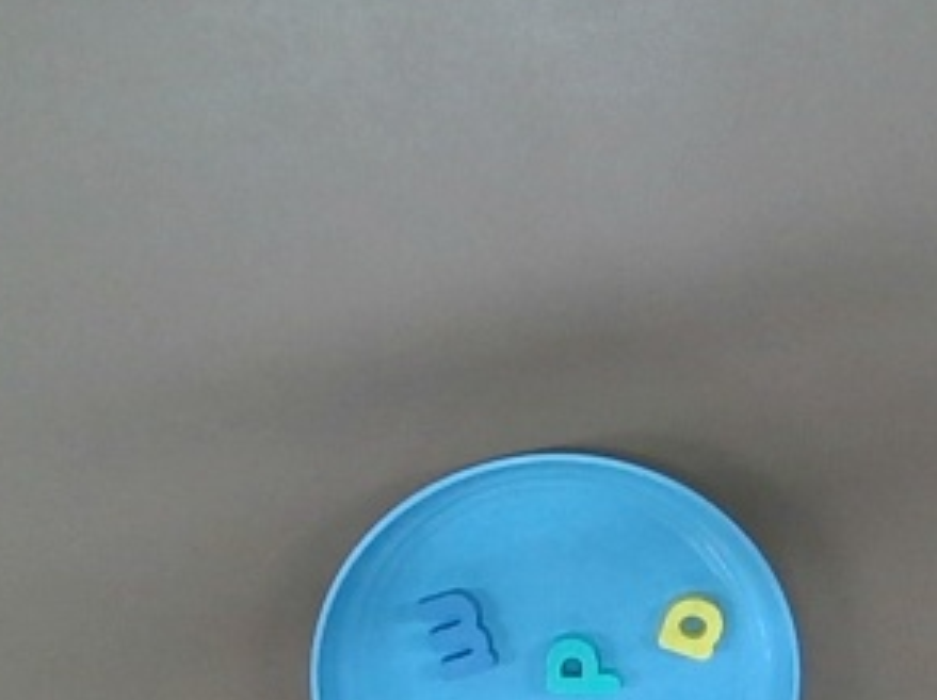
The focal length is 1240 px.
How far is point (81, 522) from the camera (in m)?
0.502
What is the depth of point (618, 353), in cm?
48.6
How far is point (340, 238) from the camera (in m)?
0.470
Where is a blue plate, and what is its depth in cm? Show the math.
Pixel: (554, 663)
Edges: (311, 676), (797, 676)
Span in pixels = 797 - 311 = 486 px
Actual span ≈ 19.7 cm
Distance from the camera = focal length × actual span / span in pixels = 1240 × 19.7 / 486 = 50.3 cm
